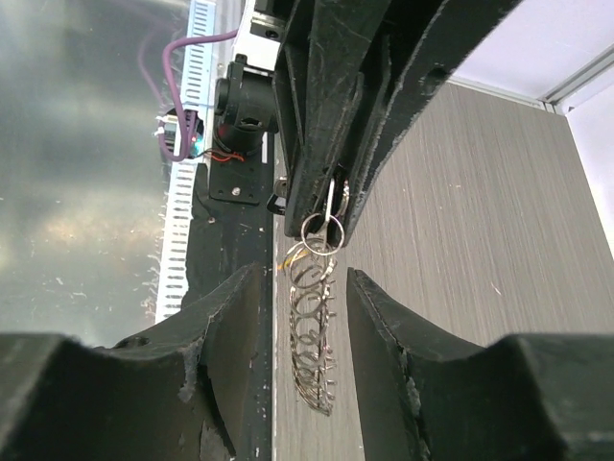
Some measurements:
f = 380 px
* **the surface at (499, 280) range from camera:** 617 millimeters
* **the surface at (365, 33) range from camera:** 112 millimeters
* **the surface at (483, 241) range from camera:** 635 millimeters
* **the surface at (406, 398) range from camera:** 61 millimeters
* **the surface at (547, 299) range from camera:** 640 millimeters
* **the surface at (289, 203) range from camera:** 165 millimeters
